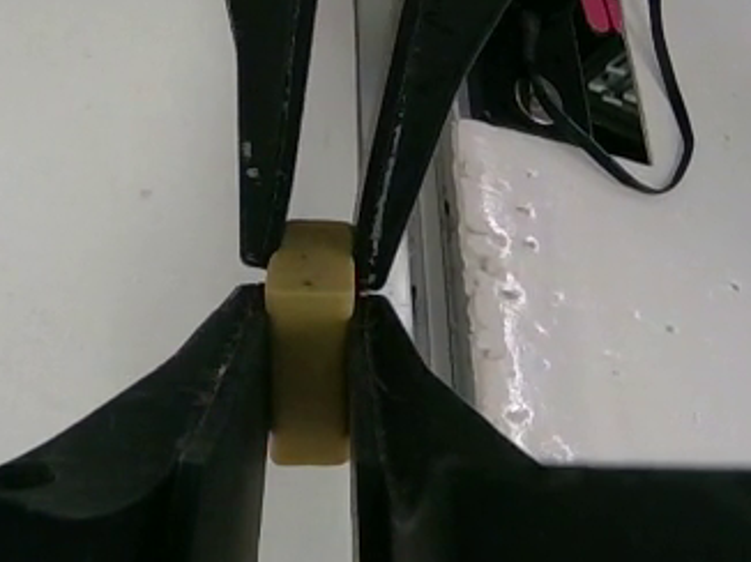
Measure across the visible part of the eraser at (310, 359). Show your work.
True size ≈ 3.8 cm
Opposite edges: (310, 219), (310, 466)
Size in pixels = 466 - 219 = 247 px
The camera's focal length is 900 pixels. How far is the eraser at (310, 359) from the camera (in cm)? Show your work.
Distance from the camera = focal length × true size / size in pixels = 900 × 3.8 / 247 = 13.8 cm
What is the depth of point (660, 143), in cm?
49.2
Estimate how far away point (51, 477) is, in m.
0.073
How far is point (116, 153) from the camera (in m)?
0.346
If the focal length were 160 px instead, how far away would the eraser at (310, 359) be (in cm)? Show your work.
Distance from the camera = focal length × true size / size in pixels = 160 × 3.8 / 247 = 2.5 cm
